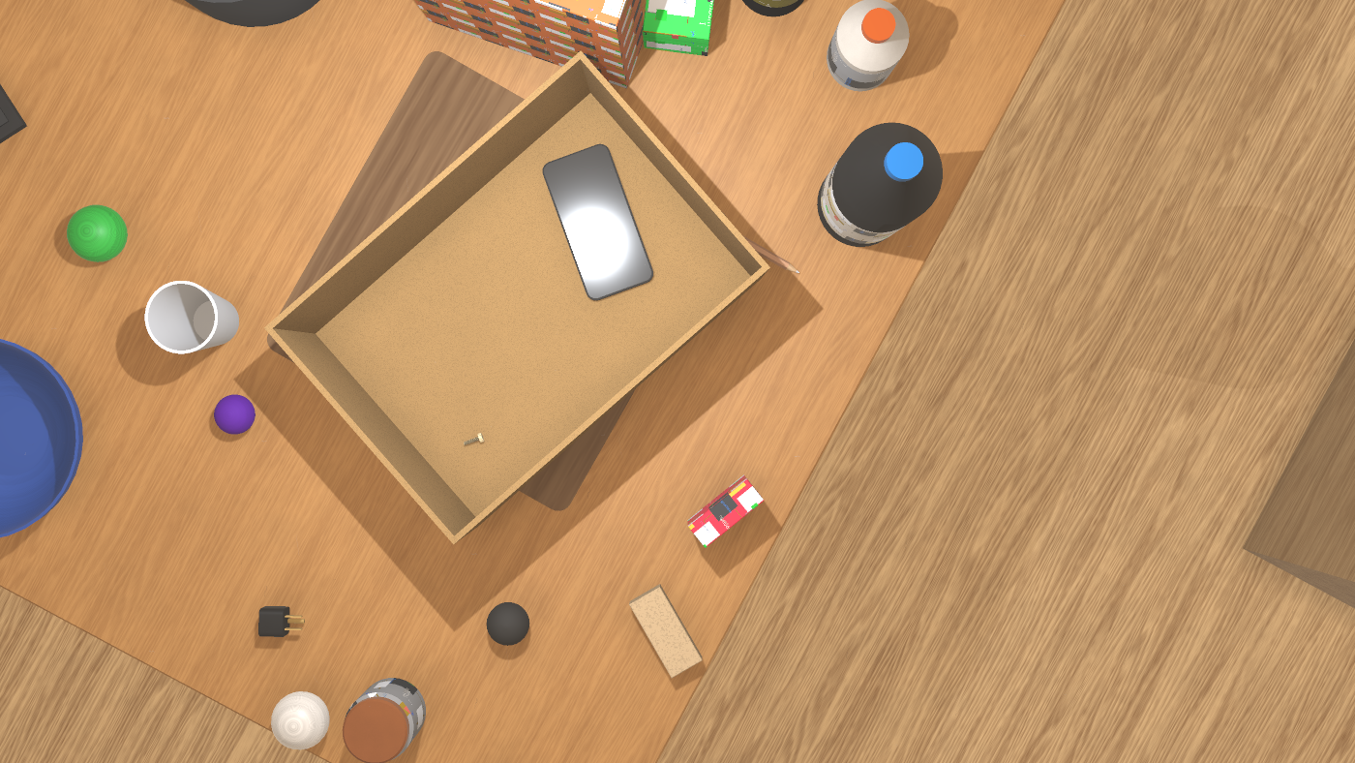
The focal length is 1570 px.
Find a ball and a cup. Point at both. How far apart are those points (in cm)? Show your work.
Ball: at (97, 233), depth ≈ 153.0 cm
Cup: at (189, 318), depth ≈ 157.1 cm
Offset across the image ≈ 11.2 cm
Depth offset = 157.1 − 153.0 = 4.1 cm
Total distance = √(offset across the image² + depth offset²) = √(11.2² + 4.1²) = 11.9 cm
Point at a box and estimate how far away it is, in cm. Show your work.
Location: (665, 630)
Opposite edges: (643, 593), (687, 668)
Apparent span = √((687 − 643)² + (668 − 593)²) = 87 px
Physical span ≈ 8.7 cm
Depth = focal length × physical span / apparent span = 1570 × 8.7 / 87 = 157.0 cm
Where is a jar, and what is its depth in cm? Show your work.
Location: (383, 720)
Opposite edges: (360, 697), (407, 745)
Apparent span = √((407 − 360)² + (745 − 697)²) = 67 px
Physical span ≈ 6.4 cm
Depth = focal length × physical span / apparent span = 1570 × 6.4 / 67 = 150.0 cm
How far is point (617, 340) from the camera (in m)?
1.582
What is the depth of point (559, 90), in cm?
146.4
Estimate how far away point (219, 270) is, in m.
1.585
